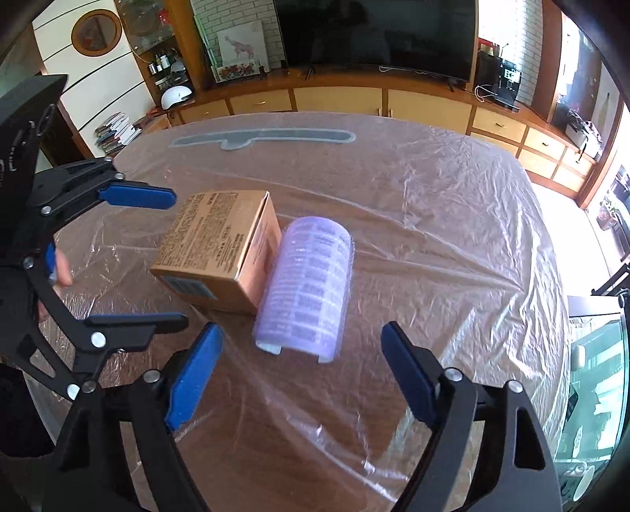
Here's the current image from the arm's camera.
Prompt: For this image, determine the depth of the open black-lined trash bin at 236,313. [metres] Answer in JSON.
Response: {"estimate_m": null}

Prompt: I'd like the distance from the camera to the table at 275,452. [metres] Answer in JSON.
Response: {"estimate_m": 0.098}

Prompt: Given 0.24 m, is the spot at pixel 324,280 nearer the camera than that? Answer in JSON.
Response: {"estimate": true}

